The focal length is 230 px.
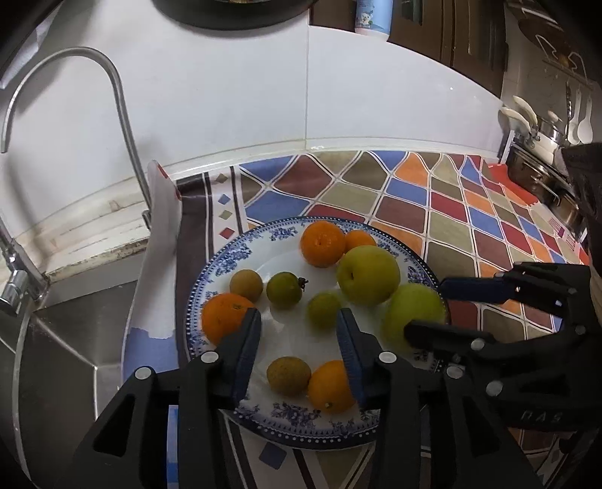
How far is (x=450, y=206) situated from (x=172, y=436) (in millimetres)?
459

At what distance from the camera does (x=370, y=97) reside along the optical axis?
0.998 feet

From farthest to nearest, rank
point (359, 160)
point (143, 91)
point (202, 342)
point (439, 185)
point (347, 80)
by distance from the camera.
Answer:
1. point (439, 185)
2. point (359, 160)
3. point (347, 80)
4. point (143, 91)
5. point (202, 342)

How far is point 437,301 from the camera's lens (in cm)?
13.4

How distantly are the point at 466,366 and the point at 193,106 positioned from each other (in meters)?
0.363

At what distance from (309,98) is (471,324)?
0.350 meters

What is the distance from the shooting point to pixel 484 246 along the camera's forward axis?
0.251m

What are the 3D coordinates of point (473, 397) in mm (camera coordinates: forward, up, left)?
(48, -46, -57)

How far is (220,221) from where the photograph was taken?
0.272m

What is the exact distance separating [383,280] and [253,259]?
121 mm

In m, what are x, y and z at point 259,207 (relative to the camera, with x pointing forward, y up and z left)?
(0.294, 0.062, 0.050)

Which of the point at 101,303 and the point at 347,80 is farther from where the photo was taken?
the point at 347,80

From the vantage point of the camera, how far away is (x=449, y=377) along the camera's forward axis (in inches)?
2.36

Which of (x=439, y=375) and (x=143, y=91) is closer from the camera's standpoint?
(x=439, y=375)

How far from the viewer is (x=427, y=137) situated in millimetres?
394

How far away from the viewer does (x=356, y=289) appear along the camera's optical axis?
0.165 metres

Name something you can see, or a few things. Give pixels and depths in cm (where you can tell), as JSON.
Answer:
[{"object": "steel sink", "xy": [56, 357]}, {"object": "yellow-green apple", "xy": [369, 274], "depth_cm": 15.9}, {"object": "large green apple", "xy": [414, 316], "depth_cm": 13.0}, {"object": "small green fruit", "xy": [324, 309], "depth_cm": 16.3}, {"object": "blue-and-white plate", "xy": [226, 259], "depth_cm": 21.3}]

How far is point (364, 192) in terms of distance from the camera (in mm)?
331
